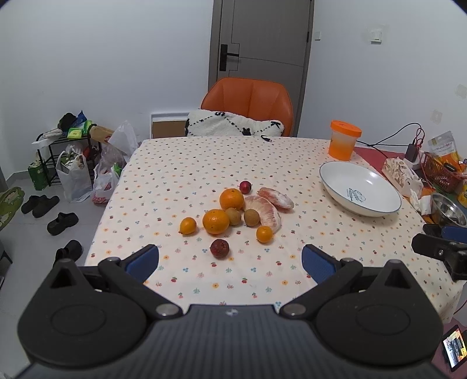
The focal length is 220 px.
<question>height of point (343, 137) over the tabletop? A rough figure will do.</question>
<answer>7 cm</answer>
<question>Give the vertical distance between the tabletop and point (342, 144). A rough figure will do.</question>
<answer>5 cm</answer>
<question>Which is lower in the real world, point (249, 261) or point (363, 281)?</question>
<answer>point (249, 261)</answer>
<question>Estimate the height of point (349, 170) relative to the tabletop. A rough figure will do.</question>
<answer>3 cm</answer>
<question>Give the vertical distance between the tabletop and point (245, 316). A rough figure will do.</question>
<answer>18 cm</answer>
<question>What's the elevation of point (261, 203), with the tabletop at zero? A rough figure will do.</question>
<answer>2 cm</answer>
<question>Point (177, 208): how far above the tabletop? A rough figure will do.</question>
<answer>0 cm</answer>
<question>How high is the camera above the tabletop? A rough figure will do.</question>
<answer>24 cm</answer>
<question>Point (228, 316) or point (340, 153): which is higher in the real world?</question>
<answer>point (228, 316)</answer>
